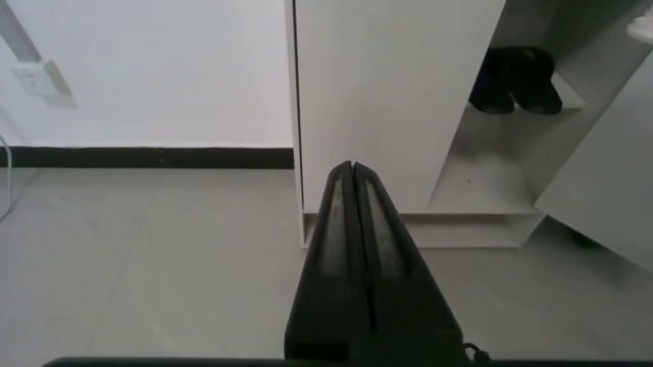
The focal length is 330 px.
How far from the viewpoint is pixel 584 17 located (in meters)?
0.560

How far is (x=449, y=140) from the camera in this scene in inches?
20.33

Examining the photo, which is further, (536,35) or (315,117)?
(536,35)

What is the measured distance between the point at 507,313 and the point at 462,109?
0.433 m

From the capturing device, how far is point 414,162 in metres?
0.546

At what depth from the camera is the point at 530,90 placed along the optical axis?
0.553 m

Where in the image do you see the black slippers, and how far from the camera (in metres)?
(515, 79), 0.574 metres

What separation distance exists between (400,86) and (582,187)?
1.279 ft

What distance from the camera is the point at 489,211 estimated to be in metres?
0.653

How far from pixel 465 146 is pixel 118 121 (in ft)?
2.662

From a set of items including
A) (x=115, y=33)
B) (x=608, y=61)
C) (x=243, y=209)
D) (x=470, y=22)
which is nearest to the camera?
(x=470, y=22)

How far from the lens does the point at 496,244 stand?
74.0 cm

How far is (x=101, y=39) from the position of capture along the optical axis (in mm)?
653

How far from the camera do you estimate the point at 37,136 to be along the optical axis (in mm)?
816

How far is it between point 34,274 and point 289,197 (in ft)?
1.814

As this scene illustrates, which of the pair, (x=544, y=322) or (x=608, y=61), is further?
(x=544, y=322)

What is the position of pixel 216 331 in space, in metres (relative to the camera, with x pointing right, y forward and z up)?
(-0.201, 0.618, -0.269)

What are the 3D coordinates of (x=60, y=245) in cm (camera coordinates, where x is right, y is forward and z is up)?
(-58.3, 73.6, -13.0)
